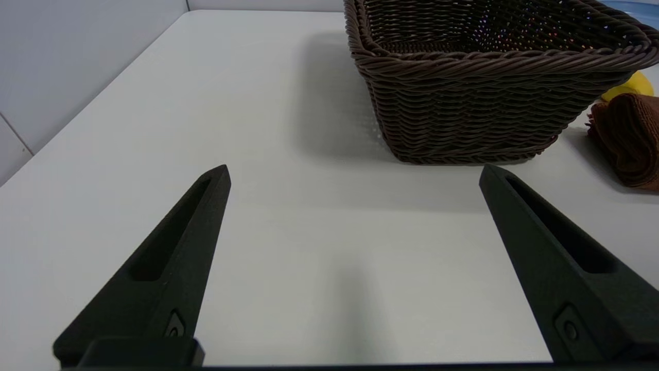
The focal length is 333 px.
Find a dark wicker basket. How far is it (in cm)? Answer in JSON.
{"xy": [494, 104], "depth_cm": 22.3}
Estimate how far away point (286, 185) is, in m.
0.264
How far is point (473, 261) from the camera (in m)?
0.214
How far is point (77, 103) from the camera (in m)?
0.344
